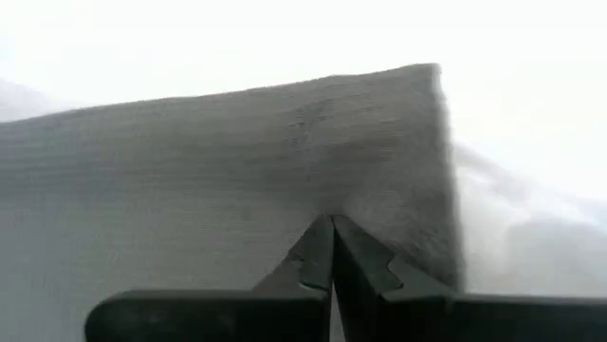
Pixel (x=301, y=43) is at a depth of 11.9 cm.
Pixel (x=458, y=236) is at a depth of 10.1 cm.
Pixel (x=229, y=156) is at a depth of 12.3 cm.
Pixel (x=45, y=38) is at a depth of 15.3 cm.
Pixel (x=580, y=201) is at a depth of 9.2 cm.
